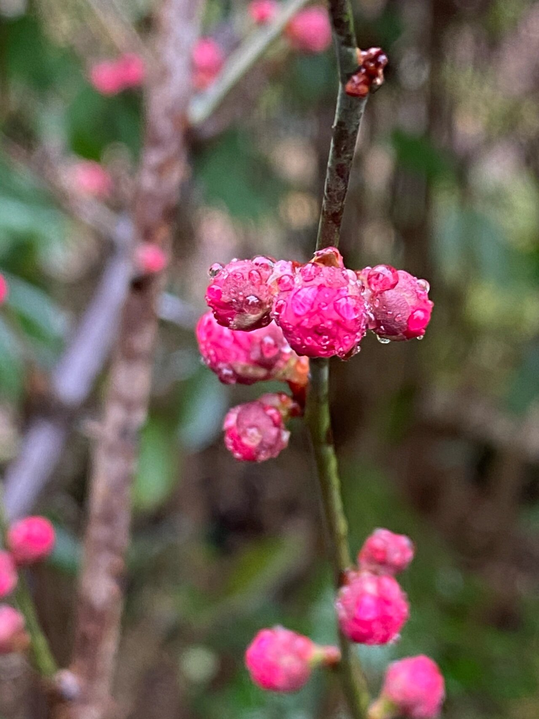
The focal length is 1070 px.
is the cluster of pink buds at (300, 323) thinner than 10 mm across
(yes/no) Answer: no
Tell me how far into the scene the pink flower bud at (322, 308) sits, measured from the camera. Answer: 91 mm, roughly.
